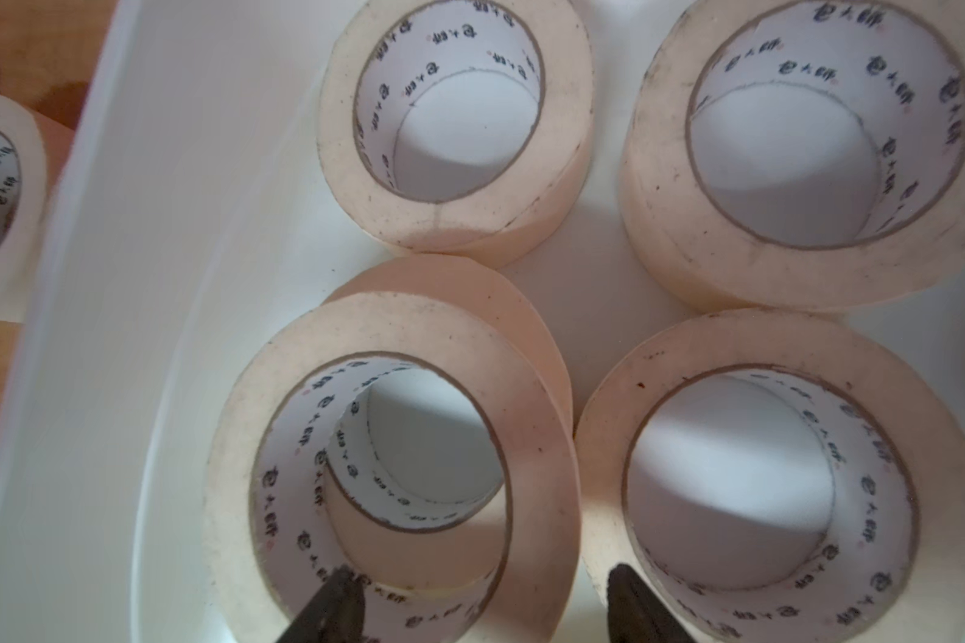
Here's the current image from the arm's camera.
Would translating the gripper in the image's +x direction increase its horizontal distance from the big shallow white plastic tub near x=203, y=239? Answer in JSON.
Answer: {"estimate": true}
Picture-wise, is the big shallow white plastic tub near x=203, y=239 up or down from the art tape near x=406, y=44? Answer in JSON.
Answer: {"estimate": "down"}
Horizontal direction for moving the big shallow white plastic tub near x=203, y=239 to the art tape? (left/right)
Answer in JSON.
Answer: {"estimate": "right"}
